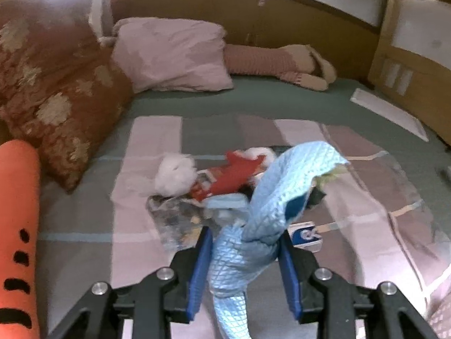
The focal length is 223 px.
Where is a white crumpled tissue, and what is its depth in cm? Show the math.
Position in the image: (174, 172)
Opposite edges: (155, 174), (197, 174)
Span in pixels = 197 - 155 = 42 px
Physical span: about 6.9 cm
Depth = focal length * physical span / span in pixels = 223 * 6.9 / 42 = 36.6 cm
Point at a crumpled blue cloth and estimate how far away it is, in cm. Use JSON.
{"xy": [270, 212], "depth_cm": 10.2}
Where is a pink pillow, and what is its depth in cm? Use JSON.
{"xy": [173, 56], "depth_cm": 71.0}
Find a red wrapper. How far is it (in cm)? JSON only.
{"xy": [237, 176], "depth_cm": 33.4}
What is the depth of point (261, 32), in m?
1.165
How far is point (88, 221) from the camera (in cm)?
29.6
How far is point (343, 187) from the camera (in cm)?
46.3
